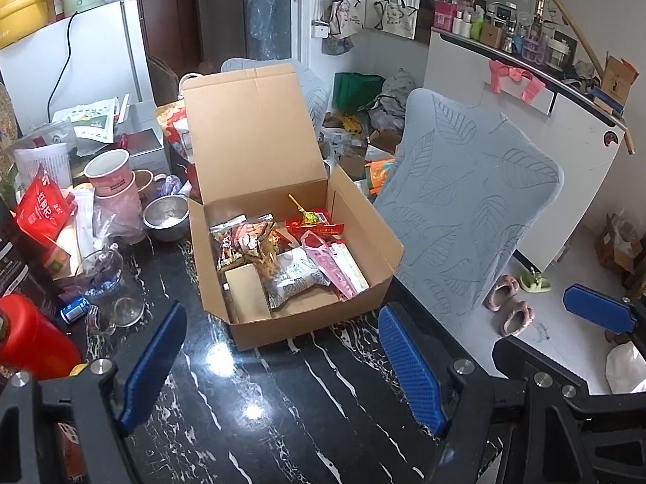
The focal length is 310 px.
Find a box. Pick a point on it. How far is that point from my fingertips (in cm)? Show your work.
Where the fingertips would meet: pixel (278, 301), depth ~ 13.1 cm
Box: pixel (257, 151), depth ~ 53.6 cm
Ahead = object depth - fingertip depth = 53.6 - 13.1 = 40.5 cm
Right of the fingertips ~ -4.0 cm
Down from the fingertips ~ -16.1 cm
Total distance = sqrt(ahead**2 + right**2 + down**2) = sqrt(40.5**2 + (-4.0)**2 + (-16.1)**2) = 43.8 cm
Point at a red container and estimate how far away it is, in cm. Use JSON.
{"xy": [33, 346], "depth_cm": 27.5}
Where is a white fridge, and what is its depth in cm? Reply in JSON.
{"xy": [107, 63], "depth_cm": 79.5}
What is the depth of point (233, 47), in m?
2.745
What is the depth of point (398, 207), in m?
0.775
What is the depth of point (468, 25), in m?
1.136
